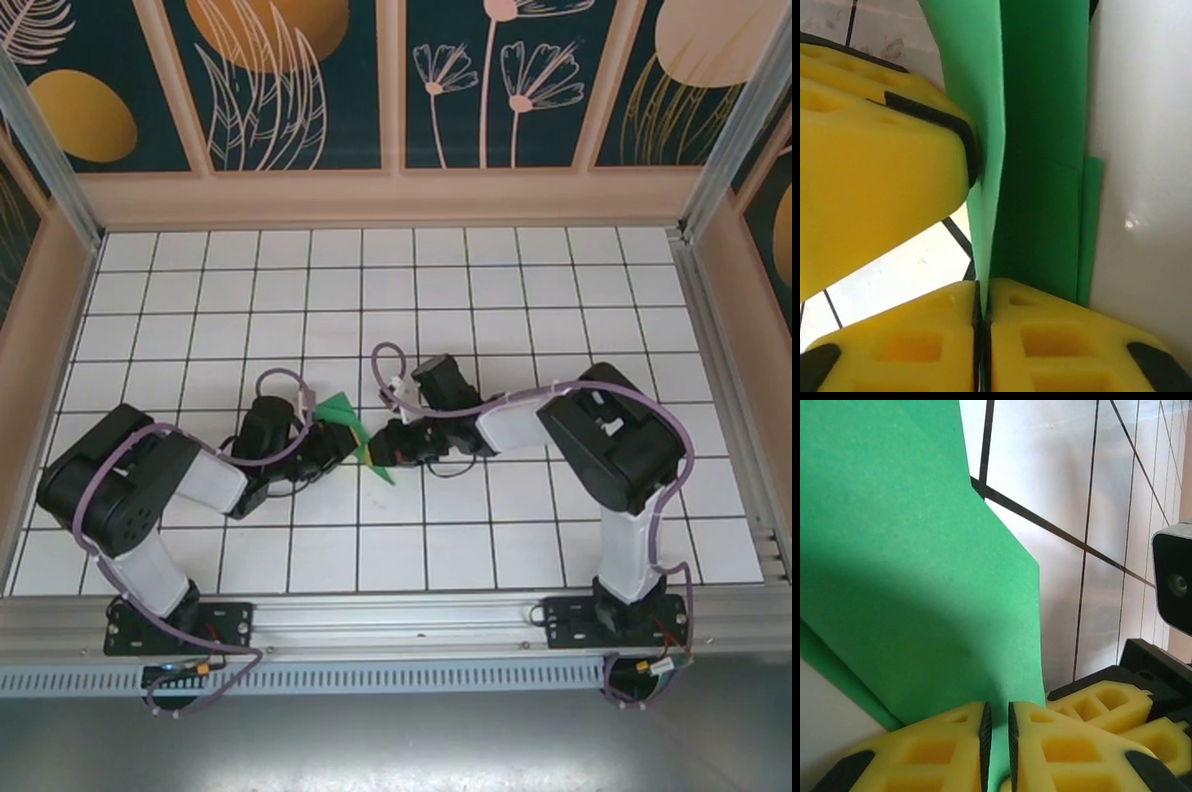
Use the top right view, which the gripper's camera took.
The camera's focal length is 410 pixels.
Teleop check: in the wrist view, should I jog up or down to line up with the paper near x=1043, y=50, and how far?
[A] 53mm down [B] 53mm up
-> B
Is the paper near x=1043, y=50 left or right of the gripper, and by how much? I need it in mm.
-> 12mm right
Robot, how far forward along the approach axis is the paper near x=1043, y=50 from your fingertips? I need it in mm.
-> 14mm
